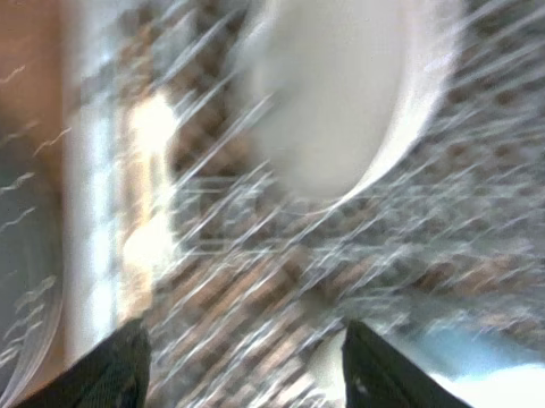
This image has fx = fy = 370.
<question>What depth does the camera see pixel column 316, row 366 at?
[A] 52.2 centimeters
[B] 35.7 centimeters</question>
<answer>B</answer>
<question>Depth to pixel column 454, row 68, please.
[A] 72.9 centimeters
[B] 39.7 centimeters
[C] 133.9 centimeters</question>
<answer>B</answer>
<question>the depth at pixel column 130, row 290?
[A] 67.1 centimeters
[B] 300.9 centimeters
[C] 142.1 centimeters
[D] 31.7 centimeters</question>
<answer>D</answer>
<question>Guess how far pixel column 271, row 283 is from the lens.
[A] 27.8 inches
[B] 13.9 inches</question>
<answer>B</answer>
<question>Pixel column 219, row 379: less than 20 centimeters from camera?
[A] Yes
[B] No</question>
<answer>B</answer>
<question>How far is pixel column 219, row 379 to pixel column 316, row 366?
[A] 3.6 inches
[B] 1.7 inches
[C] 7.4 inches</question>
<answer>A</answer>
